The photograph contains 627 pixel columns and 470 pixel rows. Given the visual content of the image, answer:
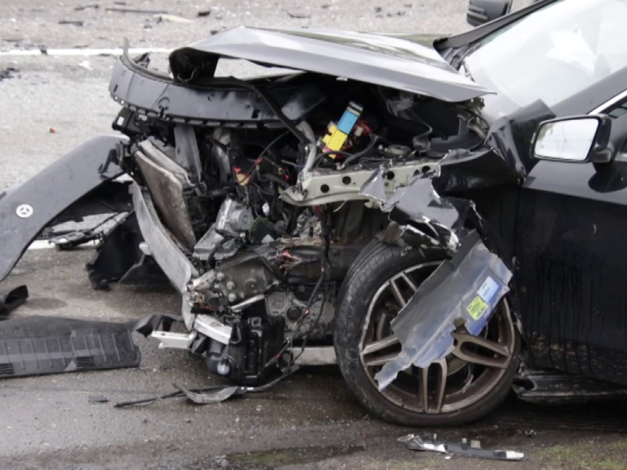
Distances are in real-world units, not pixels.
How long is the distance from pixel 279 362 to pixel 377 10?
8.03m

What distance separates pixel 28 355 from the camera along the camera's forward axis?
4.31 m

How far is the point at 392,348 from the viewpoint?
13.1ft

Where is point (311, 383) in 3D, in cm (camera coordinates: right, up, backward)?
(-1, -64, -437)

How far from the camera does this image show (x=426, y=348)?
12.0 ft

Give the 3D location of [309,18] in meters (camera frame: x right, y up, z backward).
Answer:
(-0.04, 2.38, -11.15)

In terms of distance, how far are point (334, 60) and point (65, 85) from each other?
17.7 ft

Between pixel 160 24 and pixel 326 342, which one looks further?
pixel 160 24

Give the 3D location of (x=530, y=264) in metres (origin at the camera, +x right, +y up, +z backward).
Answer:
(0.79, -0.11, -3.73)

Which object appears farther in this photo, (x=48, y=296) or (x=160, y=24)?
(x=160, y=24)

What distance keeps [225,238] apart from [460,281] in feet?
3.30

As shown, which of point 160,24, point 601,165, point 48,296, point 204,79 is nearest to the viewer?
point 601,165

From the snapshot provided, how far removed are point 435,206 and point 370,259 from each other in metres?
0.42

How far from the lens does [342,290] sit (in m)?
3.94

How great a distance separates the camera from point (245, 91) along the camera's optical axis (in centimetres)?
413

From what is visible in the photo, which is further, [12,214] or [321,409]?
[12,214]

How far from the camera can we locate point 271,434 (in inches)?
155

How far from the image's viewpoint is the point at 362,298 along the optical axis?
386 centimetres

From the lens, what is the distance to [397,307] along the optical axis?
3949 mm

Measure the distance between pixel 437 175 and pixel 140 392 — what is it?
1.57 m

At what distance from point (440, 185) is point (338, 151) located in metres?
0.51

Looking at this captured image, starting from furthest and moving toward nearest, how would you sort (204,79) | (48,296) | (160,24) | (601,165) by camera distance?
(160,24) > (48,296) > (204,79) > (601,165)

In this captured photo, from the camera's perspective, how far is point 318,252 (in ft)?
13.5
